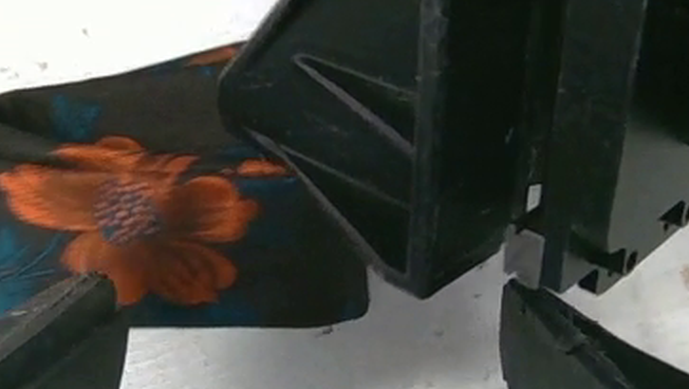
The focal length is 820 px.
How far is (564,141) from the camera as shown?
0.354 feet

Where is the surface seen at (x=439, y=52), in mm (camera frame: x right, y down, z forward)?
(12, -19, 109)

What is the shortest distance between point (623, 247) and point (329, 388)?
0.121 m

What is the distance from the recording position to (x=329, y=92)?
0.500ft

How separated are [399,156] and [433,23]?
0.130 feet

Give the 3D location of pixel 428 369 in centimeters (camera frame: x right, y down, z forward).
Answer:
(2.2, 4.6, 21.9)

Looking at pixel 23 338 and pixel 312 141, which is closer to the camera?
pixel 23 338

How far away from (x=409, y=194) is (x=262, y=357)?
9.2 cm

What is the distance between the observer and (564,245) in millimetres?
114

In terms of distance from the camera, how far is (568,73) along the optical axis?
10.4cm

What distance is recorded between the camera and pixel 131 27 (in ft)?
0.705

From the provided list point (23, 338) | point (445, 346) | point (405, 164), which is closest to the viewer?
point (23, 338)

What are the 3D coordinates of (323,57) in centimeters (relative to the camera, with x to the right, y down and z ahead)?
(-0.4, -2.5, 15.1)

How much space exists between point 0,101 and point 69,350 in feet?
0.361

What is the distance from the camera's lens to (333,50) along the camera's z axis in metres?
0.149

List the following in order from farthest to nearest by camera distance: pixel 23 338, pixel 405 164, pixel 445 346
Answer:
pixel 445 346 > pixel 405 164 > pixel 23 338

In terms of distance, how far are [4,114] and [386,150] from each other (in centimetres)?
11.0

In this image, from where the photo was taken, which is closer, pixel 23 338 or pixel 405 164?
pixel 23 338

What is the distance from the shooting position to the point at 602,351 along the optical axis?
104 mm

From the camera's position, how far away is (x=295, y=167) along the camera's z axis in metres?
0.162

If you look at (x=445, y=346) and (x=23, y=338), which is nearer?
(x=23, y=338)

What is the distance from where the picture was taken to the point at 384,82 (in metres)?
0.141

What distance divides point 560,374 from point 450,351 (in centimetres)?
11.4
